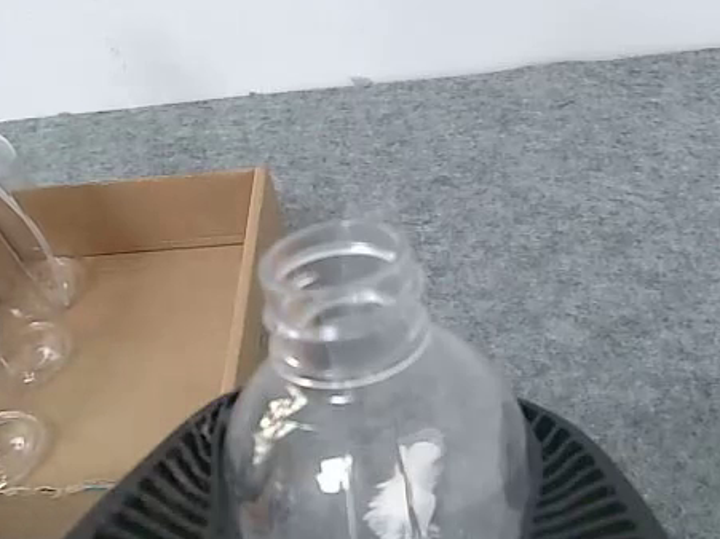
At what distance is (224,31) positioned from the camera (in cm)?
44.0

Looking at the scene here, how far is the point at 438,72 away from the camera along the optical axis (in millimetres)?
460

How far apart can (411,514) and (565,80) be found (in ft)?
1.29

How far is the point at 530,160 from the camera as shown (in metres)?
0.40

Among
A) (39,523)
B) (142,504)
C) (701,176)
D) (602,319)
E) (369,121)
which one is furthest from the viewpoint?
(369,121)

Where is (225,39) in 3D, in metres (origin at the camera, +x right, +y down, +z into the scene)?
(-0.082, -0.142, 0.444)

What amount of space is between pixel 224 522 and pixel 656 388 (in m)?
0.25

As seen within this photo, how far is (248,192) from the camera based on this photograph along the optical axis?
34.8 centimetres

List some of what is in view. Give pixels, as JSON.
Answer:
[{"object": "clear bottle", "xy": [340, 297]}]

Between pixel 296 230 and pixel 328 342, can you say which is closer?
pixel 328 342

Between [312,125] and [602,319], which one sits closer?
[602,319]

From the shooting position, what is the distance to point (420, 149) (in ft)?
1.37

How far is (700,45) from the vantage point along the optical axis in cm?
44.6

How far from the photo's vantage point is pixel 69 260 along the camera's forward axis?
0.38 m

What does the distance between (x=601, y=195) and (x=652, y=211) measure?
0.03 meters

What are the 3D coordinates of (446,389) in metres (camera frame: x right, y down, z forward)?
(0.013, 0.018, 0.104)

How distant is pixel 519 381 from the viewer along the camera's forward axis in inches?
12.21

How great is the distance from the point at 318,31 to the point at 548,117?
148 millimetres
